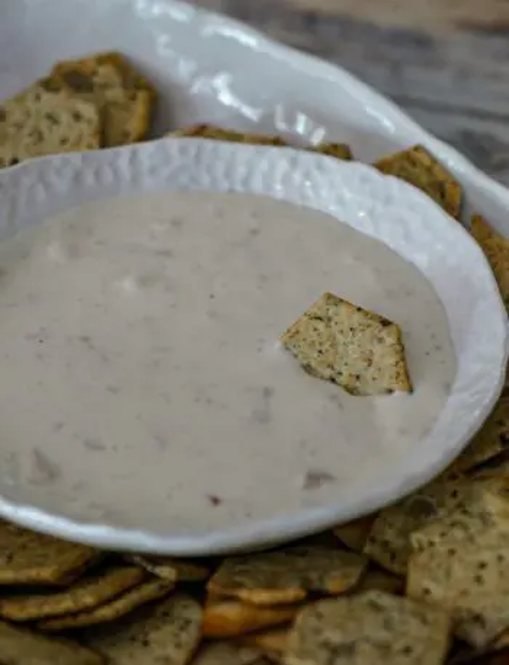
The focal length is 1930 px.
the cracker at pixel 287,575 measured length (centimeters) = 4.5
